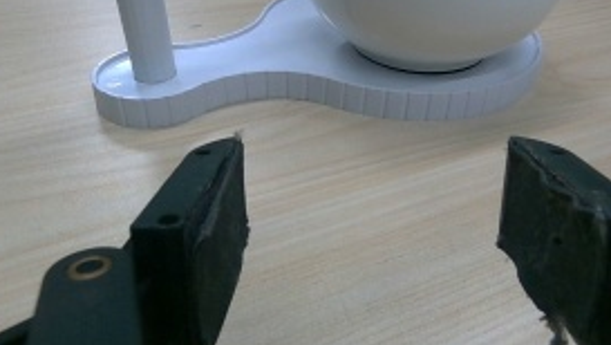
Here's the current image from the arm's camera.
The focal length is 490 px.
Camera distance of the point at (392, 135)?
0.221 m
how far away is the point at (198, 189) from the camera in this shot
0.081 m
So how far away from us is the point at (480, 140) in this picture?
0.219 m
the depth at the point at (23, 260)?
0.162 m
depth from camera for the point at (298, 296)
0.153 m
